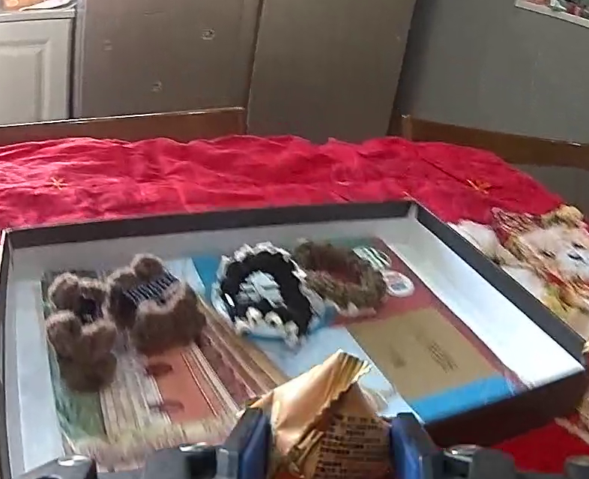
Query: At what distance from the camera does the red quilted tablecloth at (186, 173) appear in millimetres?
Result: 535 millimeters
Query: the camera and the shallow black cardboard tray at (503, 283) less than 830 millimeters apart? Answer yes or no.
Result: Yes
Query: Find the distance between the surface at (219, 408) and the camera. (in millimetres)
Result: 271 millimeters
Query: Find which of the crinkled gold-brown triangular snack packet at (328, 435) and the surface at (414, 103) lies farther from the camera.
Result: The surface at (414, 103)
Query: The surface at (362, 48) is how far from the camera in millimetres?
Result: 1520 millimeters
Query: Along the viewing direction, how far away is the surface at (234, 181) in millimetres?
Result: 533 millimeters
